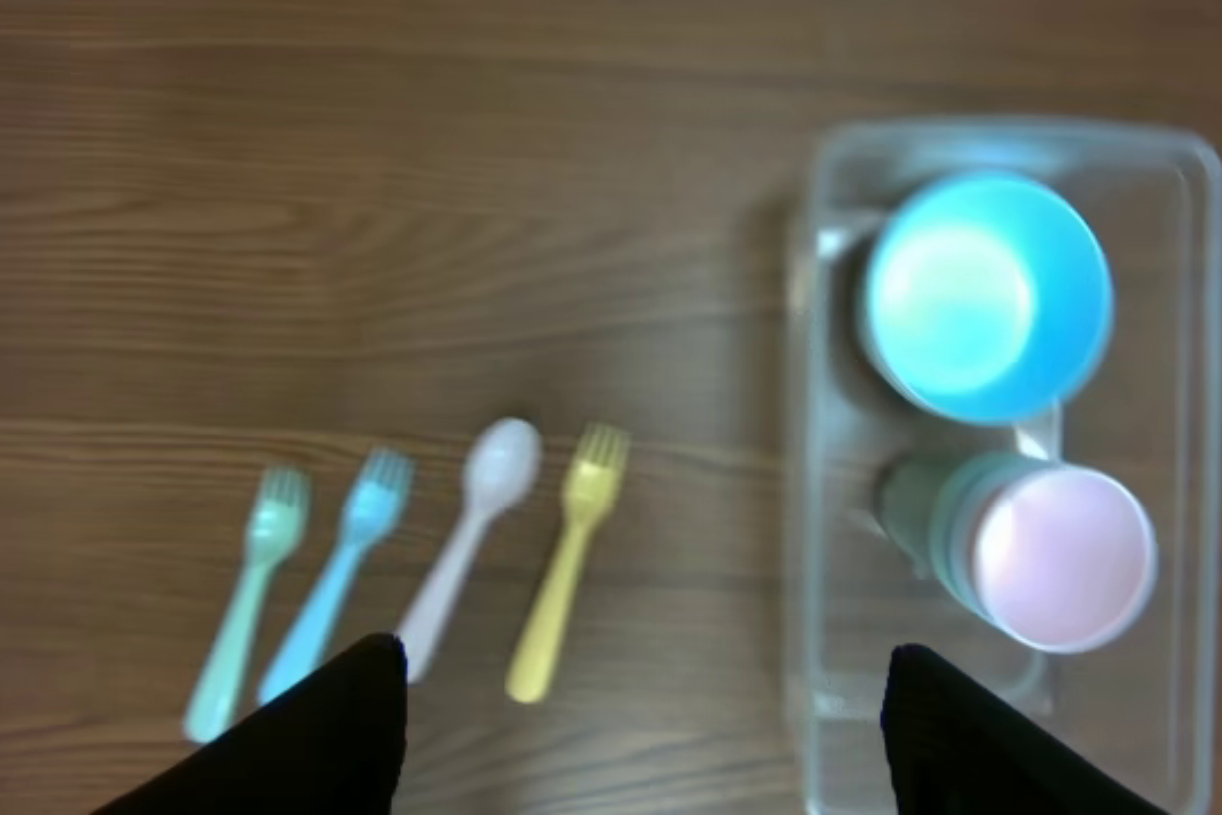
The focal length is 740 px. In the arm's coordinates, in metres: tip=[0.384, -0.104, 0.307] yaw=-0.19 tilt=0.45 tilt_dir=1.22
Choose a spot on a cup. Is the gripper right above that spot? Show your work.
Cup: at (1046, 555)
Where the gripper would land: (609, 461)
Error right in the picture ≈ 0.174 m
Error up in the picture ≈ -0.028 m
Picture right, in the arm's axes = (cos(yaw), sin(yaw)) = (cos(-0.19), sin(-0.19)) = (0.982, -0.189)
Picture up, in the arm's axes = (-sin(yaw), cos(yaw)) = (0.189, 0.982)
Move = error right × picture right + error up × picture up = 0.174 × (0.982, -0.189) + (-0.028) × (0.189, 0.982) = (0.166, -0.060) m
New position = tip + move = (0.384, -0.104) + (0.166, -0.060) = (0.550, -0.164) m
Distance to move = √(0.166² + (-0.060)²) = 0.177 m
Lined up (within 0.02 m)? 0.177 ≥ 0.02, so no
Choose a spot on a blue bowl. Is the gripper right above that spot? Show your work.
Blue bowl: at (987, 297)
Where the gripper would land: (609, 461)
Error right in the picture ≈ 0.209 m
Error up in the picture ≈ 0.092 m
Picture right, in the arm's axes = (cos(yaw), sin(yaw)) = (cos(-0.19), sin(-0.19)) = (0.982, -0.189)
Picture up, in the arm's axes = (-sin(yaw), cos(yaw)) = (0.189, 0.982)
Move = error right × picture right + error up × picture up = 0.209 × (0.982, -0.189) + 0.092 × (0.189, 0.982) = (0.223, 0.051) m
New position = tip + move = (0.384, -0.104) + (0.223, 0.051) = (0.607, -0.053) m
Distance to move = √(0.223² + 0.051²) = 0.229 m
Lined up (within 0.02 m)? 0.229 ≥ 0.02, so no
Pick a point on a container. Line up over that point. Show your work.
Container: at (802, 431)
Where the gripper would land: (609, 461)
Error right in the picture ≈ 0.110 m
Error up in the picture ≈ 0.017 m
Picture right, in the arm's axes = (cos(yaw), sin(yaw)) = (cos(-0.19), sin(-0.19)) = (0.982, -0.189)
Picture up, in the arm's axes = (-sin(yaw), cos(yaw)) = (0.189, 0.982)
Move = error right × picture right + error up × picture up = 0.110 × (0.982, -0.189) + 0.017 × (0.189, 0.982) = (0.111, -0.004) m
New position = tip + move = (0.384, -0.104) + (0.111, -0.004) = (0.495, -0.108) m
Distance to move = √(0.111² + (-0.004)²) = 0.111 m
Already lined up (within 0.02 m)? 0.111 ≥ 0.02, so no
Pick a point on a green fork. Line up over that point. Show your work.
Green fork: at (245, 598)
Where the gripper would land: (609, 461)
Error right in the picture ≈ -0.199 m
Error up in the picture ≈ -0.076 m
Picture right, in the arm's axes = (cos(yaw), sin(yaw)) = (cos(-0.19), sin(-0.19)) = (0.982, -0.189)
Picture up, in the arm's axes = (-sin(yaw), cos(yaw)) = (0.189, 0.982)
Move = error right × picture right + error up × picture up = -0.199 × (0.982, -0.189) + (-0.076) × (0.189, 0.982) = (-0.210, -0.037) m
New position = tip + move = (0.384, -0.104) + (-0.210, -0.037) = (0.174, -0.141) m
Distance to move = √((-0.210)² + (-0.037)²) = 0.213 m
Already lined up (within 0.02 m)? 0.213 ≥ 0.02, so no
